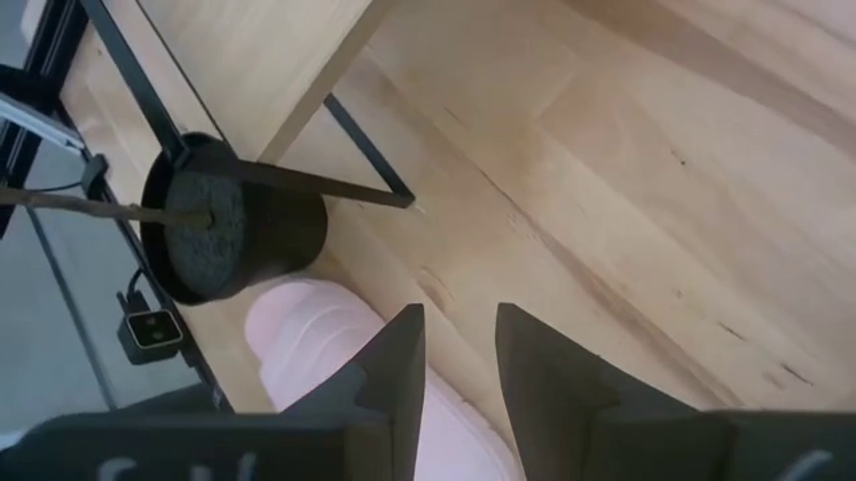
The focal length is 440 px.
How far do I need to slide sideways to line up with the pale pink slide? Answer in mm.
90 to the left
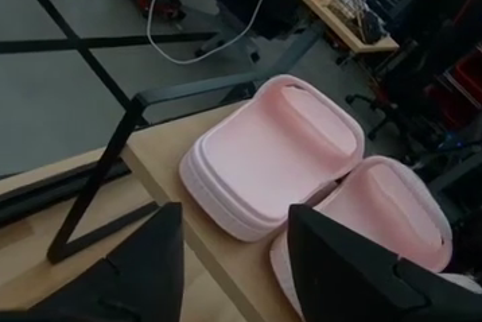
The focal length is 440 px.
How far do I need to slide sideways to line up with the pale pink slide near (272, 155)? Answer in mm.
45 to the right
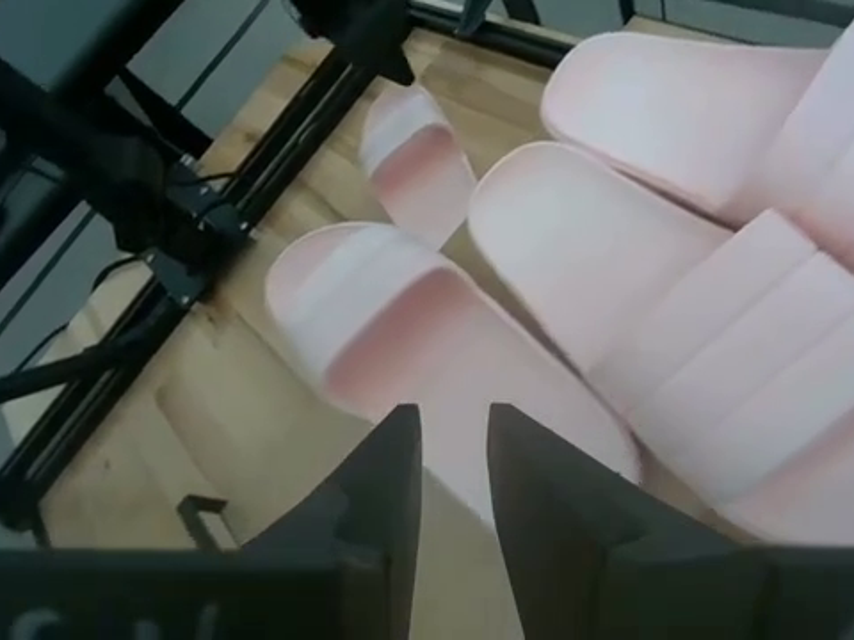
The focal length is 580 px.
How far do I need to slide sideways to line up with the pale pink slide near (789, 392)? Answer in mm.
121 to the right
